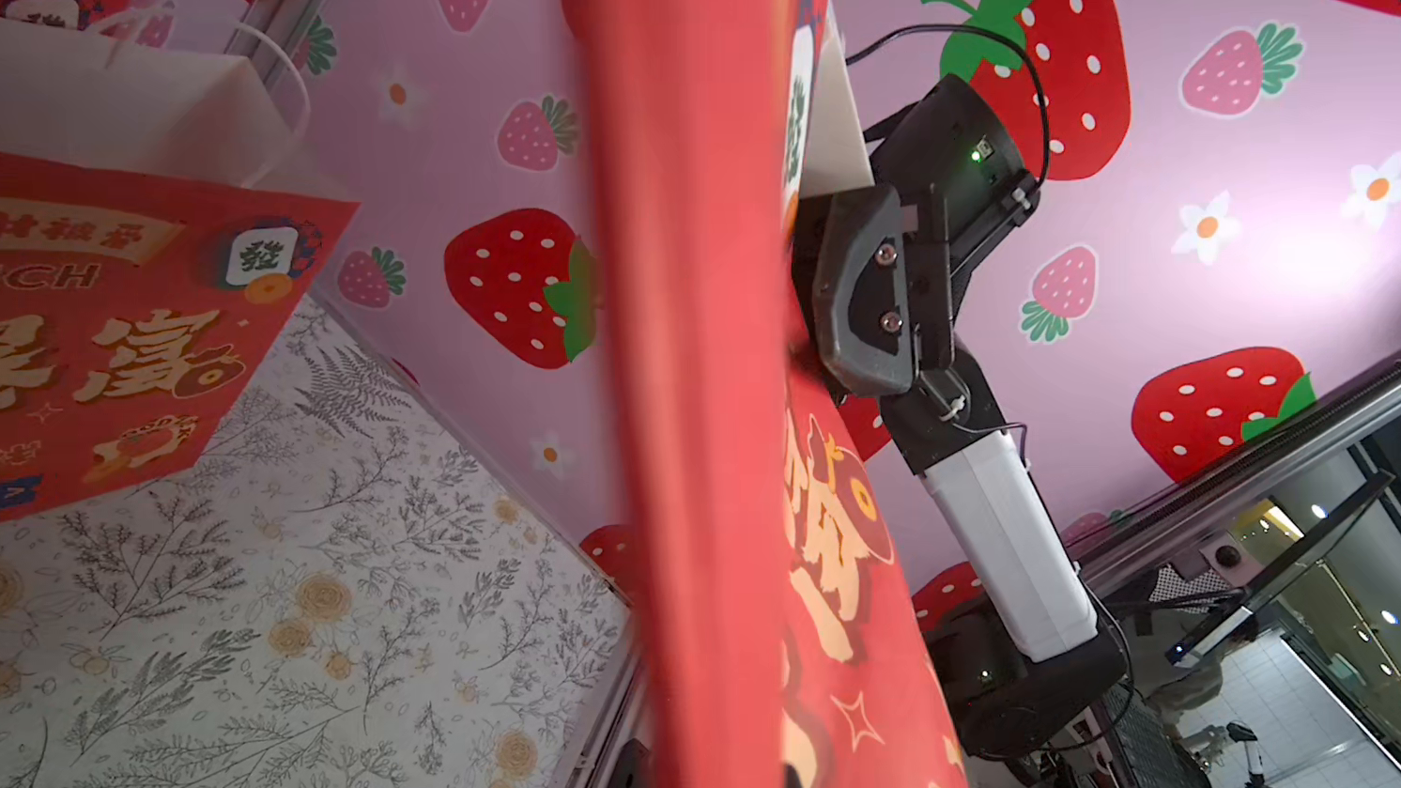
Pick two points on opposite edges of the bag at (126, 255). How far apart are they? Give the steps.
True size ≈ 27.3 cm
Edges: (126, 41), (126, 485)
Size in the image = 485 - 41 = 444 px
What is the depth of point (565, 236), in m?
0.68
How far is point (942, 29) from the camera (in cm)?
56.9
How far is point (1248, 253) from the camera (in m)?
0.59
